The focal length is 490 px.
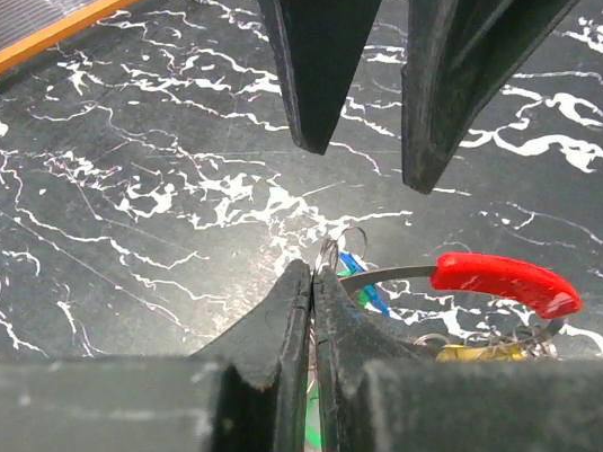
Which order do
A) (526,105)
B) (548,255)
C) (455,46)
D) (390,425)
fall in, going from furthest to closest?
(526,105) → (548,255) → (455,46) → (390,425)

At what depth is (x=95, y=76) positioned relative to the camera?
441 millimetres

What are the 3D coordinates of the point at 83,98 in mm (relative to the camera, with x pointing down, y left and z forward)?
(-111, 188, 425)

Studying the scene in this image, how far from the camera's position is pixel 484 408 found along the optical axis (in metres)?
0.031

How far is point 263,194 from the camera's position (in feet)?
1.089

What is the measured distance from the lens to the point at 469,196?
0.991 ft

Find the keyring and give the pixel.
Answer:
[504, 281]

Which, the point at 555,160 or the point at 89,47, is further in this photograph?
the point at 89,47

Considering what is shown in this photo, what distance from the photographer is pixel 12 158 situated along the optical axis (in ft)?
1.309

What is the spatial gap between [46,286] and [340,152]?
0.703 ft

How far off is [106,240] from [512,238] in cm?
26.1

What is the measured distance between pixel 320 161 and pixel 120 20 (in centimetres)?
29.0

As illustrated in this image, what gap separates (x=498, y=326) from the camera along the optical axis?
0.255m

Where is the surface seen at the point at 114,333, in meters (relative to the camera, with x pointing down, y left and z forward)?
(0.064, 0.111, 0.295)

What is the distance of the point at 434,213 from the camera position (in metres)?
0.300

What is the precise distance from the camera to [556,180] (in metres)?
0.297

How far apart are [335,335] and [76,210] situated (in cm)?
31.6

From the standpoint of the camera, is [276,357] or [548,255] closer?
[276,357]
